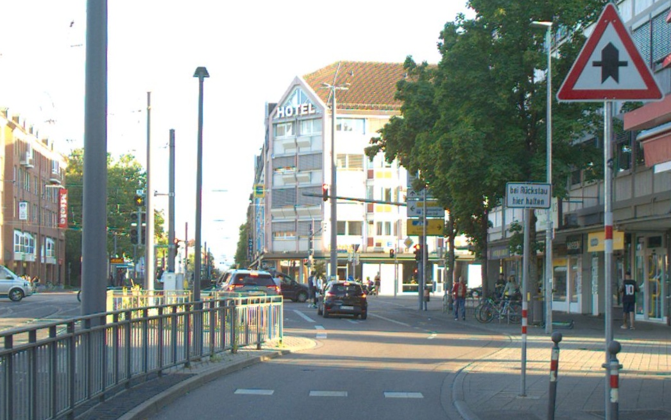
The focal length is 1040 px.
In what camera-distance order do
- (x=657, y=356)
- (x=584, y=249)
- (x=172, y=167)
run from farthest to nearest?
1. (x=584, y=249)
2. (x=172, y=167)
3. (x=657, y=356)

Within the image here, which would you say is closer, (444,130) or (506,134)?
(506,134)

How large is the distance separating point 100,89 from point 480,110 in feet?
73.9

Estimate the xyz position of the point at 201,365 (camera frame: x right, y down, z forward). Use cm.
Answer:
(-212, 234, 1622)

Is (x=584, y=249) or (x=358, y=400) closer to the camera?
(x=358, y=400)

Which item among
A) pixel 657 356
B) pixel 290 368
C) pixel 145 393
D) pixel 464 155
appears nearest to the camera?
pixel 145 393

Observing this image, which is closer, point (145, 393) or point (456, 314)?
point (145, 393)

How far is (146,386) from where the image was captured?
13283mm

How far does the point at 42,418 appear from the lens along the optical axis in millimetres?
8639

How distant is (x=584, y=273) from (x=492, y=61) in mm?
11238

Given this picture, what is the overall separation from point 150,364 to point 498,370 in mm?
6600

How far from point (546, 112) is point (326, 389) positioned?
2137 cm

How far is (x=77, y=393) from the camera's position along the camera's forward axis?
9899 mm

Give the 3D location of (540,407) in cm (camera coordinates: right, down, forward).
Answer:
(246, 226, 1246)

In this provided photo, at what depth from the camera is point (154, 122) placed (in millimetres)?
30046

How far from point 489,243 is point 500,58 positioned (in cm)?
1627

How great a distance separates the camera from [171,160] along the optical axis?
123 ft

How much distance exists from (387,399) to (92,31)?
19.8 feet

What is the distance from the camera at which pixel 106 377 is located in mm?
11311

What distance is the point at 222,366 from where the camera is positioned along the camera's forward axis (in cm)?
1631

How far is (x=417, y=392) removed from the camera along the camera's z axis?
46.1ft

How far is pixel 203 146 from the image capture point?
17054 mm

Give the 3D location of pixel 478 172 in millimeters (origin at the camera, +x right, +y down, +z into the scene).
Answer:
(4409, -1086, 32419)
